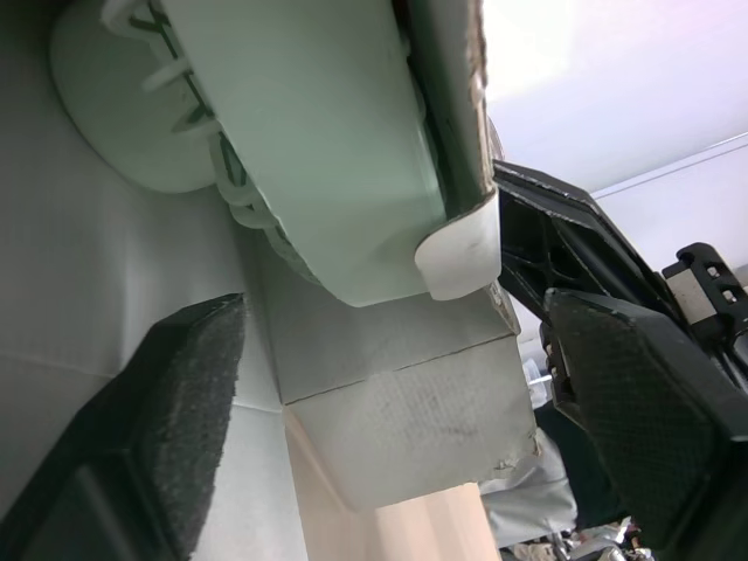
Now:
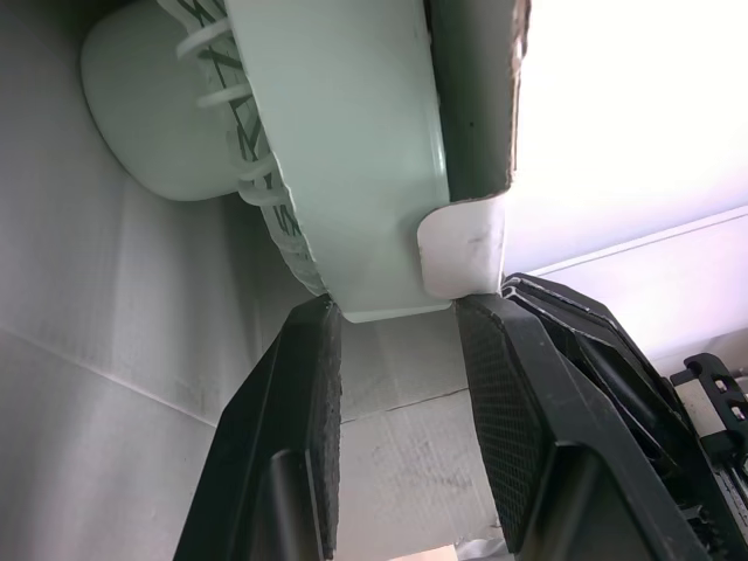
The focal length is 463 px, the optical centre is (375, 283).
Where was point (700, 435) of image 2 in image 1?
[690, 322]
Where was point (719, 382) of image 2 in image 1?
[711, 269]
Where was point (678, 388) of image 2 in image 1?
[670, 280]
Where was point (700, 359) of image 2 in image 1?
[693, 249]
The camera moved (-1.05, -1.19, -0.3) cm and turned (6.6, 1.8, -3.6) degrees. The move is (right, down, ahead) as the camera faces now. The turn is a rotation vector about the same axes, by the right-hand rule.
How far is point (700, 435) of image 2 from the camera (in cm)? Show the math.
Match in image 1: (690, 322)
Lens distortion: small
With the camera's turn undone = (690, 322) rotated by (-6.6, -1.8, 3.6) degrees = (670, 394)
Disparity in y = 394 − 435 = -41 px
Pixels from centre = 394 − 283 = 111 px
Depth = (focal length × move down − pixels from centre × move ahead) ÷ disparity = (463 × (-1.19) − 111 × (-0.3)) ÷ (-41) = (-550.97 − (-33.3)) ÷ (-41) = -517.67 ÷ (-41) = 12.6 cm
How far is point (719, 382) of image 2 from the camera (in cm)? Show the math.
Match in image 1: (711, 269)
Lens distortion: small
With the camera's turn undone = (711, 269) rotated by (-6.6, -1.8, 3.6) degrees = (690, 343)
Disparity in y = 343 − 382 = -39 px
Pixels from centre = 343 − 283 = 60 px
Depth = (focal length × move down − pixels from centre × move ahead) ÷ disparity = (463 × (-1.19) − 60 × (-0.3)) ÷ (-39) = (-550.97 − (-18)) ÷ (-39) = -532.97 ÷ (-39) = 13.7 cm
